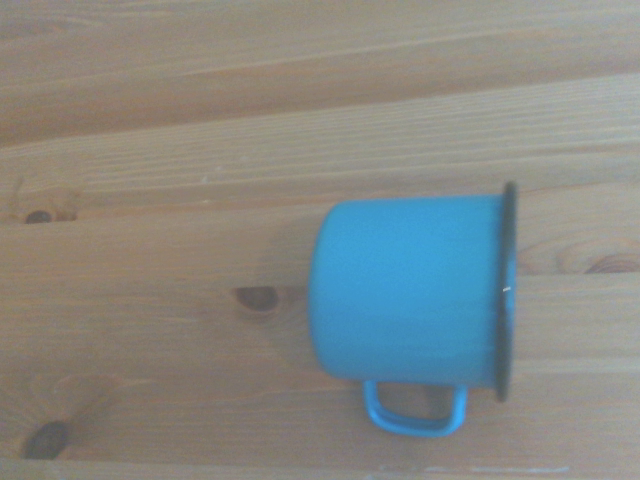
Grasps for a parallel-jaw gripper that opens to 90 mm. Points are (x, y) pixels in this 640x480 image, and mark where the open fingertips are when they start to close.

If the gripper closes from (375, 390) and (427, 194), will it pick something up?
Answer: Yes

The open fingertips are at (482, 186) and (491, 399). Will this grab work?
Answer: Yes

